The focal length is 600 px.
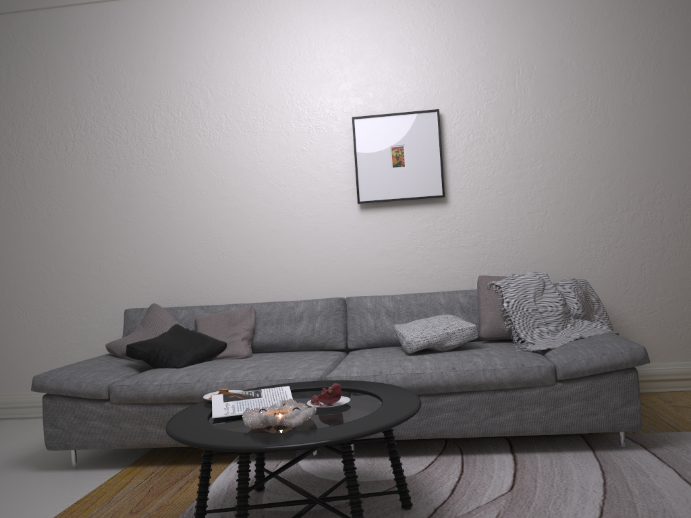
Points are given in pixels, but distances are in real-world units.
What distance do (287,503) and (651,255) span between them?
2.80 m

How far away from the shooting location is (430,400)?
112 inches

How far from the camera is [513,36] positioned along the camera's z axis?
3.90 meters

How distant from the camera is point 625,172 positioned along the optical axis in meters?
3.83

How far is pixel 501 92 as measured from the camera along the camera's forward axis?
391 cm

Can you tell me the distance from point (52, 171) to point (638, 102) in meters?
4.02

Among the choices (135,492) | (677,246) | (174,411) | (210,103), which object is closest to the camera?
(135,492)

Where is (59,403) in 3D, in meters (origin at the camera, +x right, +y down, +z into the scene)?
(-1.58, 0.74, 3.05)

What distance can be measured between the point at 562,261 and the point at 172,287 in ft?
8.72

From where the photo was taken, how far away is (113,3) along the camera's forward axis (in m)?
4.20

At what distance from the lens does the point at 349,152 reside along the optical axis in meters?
4.03

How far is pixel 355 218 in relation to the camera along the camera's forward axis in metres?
4.03

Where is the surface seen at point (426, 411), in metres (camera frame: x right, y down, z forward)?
(0.27, 0.72, 2.84)

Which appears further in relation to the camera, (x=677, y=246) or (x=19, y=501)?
(x=677, y=246)

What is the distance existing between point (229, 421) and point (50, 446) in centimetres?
150

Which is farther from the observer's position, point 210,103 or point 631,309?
point 210,103

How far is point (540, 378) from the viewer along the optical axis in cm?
277

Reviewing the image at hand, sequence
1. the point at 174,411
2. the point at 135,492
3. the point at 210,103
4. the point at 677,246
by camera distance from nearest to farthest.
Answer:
the point at 135,492 → the point at 174,411 → the point at 677,246 → the point at 210,103

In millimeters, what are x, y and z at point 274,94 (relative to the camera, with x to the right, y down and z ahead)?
(-650, -1127, 4083)

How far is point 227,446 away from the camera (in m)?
1.83

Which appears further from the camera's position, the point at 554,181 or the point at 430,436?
the point at 554,181

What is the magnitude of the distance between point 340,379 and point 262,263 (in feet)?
4.82

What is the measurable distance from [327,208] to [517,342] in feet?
5.16
